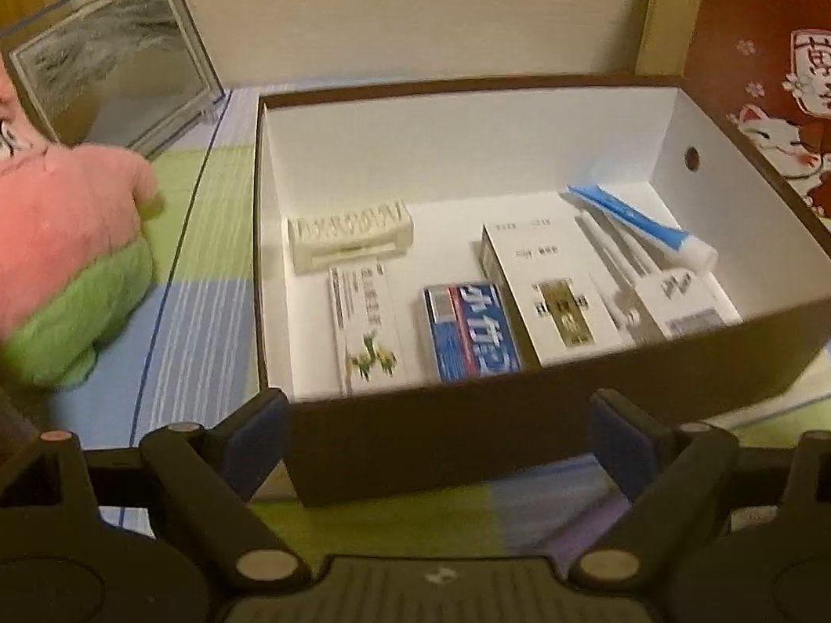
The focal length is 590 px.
If the white clip block located at x=350, y=237 were nudged slightly leftward in the image, would it get farther sideways from the blue tube?
yes

Which side of the blue tube needs a block so the pink plush can't slide sideways into it, right or left, from the camera's view?
left

Exchanging the white clip block located at x=350, y=237 with the pink plush, does the pink plush travel toward the image's right or left side?
right

